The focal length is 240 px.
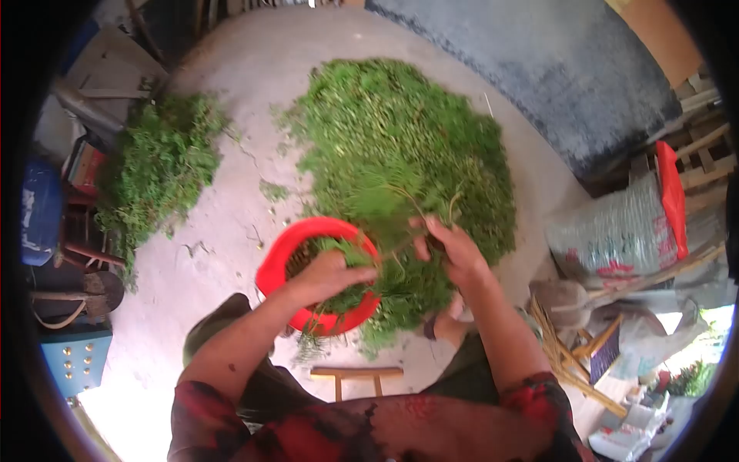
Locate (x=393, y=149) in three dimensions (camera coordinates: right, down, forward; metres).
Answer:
(0.035, -0.290, 0.851)

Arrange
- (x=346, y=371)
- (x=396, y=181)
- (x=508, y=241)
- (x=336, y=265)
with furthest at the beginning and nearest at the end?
(x=508, y=241)
(x=346, y=371)
(x=396, y=181)
(x=336, y=265)

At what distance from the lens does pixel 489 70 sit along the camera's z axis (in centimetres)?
107.0

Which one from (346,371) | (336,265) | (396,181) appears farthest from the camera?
(346,371)

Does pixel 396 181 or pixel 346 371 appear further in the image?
pixel 346 371

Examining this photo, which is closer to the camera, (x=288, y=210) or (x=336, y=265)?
(x=336, y=265)

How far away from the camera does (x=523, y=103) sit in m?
1.061

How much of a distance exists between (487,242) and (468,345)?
52.4 cm

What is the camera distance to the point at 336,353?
70.7 cm

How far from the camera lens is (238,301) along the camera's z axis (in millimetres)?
411

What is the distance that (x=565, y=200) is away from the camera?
104.5 cm

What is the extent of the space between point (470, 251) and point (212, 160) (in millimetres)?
962

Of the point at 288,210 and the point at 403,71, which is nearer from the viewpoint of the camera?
the point at 288,210

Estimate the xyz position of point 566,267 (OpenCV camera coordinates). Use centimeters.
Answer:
(84.1, 18.4, 84.0)

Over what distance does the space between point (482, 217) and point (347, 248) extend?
71.0cm

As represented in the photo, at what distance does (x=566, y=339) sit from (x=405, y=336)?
3.202ft

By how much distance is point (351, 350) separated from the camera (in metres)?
0.715

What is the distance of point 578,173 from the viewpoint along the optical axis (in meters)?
1.106

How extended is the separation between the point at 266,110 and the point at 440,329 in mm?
1090

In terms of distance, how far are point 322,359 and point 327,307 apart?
0.514 meters

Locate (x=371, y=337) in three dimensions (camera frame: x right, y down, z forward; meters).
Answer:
(-0.043, 0.371, 0.735)

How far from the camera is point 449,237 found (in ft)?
1.123

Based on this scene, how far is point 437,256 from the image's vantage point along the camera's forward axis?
1.209ft
